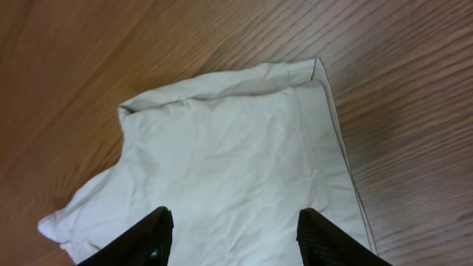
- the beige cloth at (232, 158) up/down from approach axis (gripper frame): 0.093 meters down
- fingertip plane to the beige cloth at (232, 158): 0.204 meters
